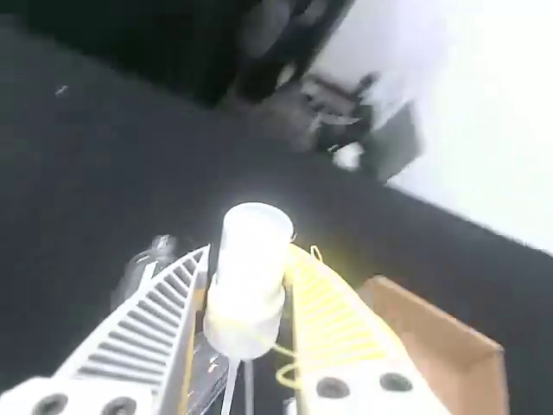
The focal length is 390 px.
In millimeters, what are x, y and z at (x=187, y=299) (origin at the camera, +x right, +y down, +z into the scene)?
(-20, 25, 100)

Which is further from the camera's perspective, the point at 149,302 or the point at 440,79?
the point at 440,79

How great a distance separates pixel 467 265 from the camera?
1.749 ft

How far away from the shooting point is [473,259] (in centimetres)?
54.4

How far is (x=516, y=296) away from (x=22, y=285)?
1.914 ft

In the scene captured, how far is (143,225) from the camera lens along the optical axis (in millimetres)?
373

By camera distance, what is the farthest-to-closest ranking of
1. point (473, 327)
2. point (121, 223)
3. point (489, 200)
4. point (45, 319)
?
point (489, 200) → point (473, 327) → point (121, 223) → point (45, 319)

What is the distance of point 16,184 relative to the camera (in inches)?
13.63

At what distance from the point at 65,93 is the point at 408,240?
450mm

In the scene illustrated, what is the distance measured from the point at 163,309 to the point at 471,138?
1.186 metres

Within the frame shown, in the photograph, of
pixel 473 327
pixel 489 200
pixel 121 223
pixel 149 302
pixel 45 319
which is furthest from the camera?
pixel 489 200

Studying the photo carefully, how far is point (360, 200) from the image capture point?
0.522 m

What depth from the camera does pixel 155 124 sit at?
0.462 metres

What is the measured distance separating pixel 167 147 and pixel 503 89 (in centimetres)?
93.5

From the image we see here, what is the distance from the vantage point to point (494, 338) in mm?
477

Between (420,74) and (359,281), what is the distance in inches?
41.14

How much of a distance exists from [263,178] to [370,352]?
39.8 cm

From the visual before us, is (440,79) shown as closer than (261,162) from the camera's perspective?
No

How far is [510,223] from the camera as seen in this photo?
995 mm

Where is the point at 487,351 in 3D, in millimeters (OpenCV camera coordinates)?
(224, 151, 398)

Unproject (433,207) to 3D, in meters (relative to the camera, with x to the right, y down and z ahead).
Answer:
(0.243, 0.009, 0.573)

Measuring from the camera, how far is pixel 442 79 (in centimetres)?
119.1

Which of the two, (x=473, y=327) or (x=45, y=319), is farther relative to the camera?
(x=473, y=327)
